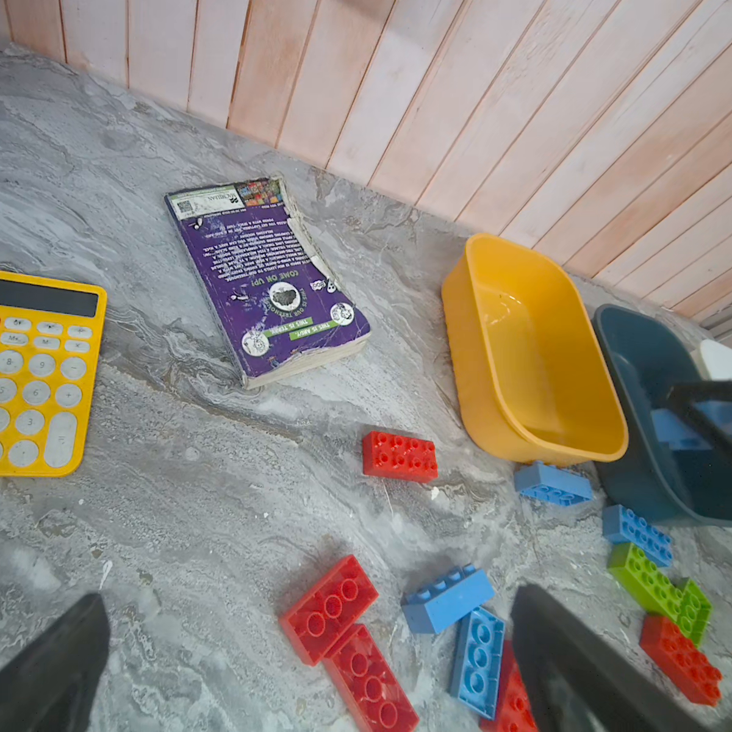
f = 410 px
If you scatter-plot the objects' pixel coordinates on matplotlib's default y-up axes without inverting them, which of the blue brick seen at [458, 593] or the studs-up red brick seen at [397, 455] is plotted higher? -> The blue brick
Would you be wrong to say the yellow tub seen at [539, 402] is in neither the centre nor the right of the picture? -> Yes
